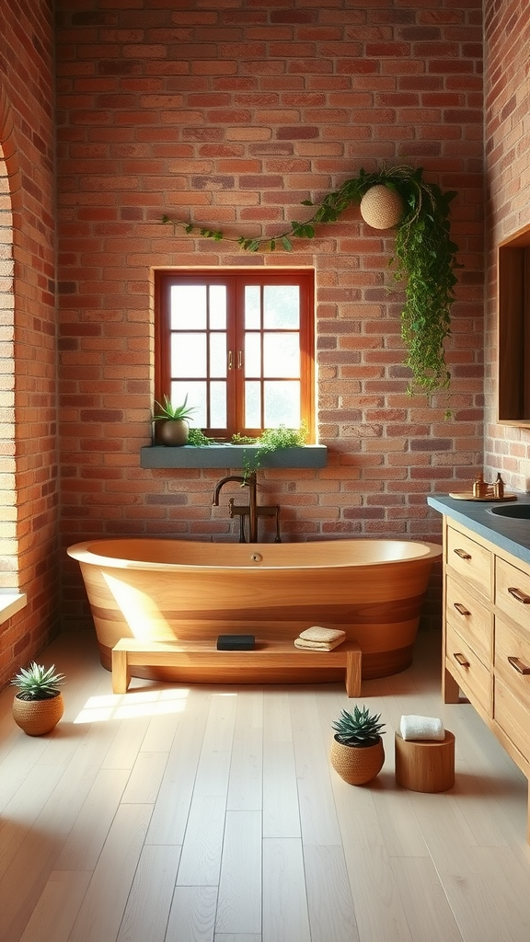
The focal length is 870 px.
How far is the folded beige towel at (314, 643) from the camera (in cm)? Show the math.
Edge pixels: (298, 637), (343, 643)
Physical span ≈ 20.2 cm
Apparent span = √((343 - 298)² + (643 - 637)²) = 45 px
Depth = focal length · physical span / apparent span = 870 · 20.2 / 45 = 390.5 cm
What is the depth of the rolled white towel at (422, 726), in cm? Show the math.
Edge pixels: (399, 728), (444, 728)
Physical span ≈ 15.1 cm
Apparent span = 444 - 399 = 45 px
Depth = focal length · physical span / apparent span = 870 · 15.1 / 45 = 291.9 cm
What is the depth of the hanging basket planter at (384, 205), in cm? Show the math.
Edge pixels: (381, 185), (381, 230)
Physical span ≈ 24.0 cm
Apparent span = 230 - 185 = 45 px
Depth = focal length · physical span / apparent span = 870 · 24.0 / 45 = 464.0 cm
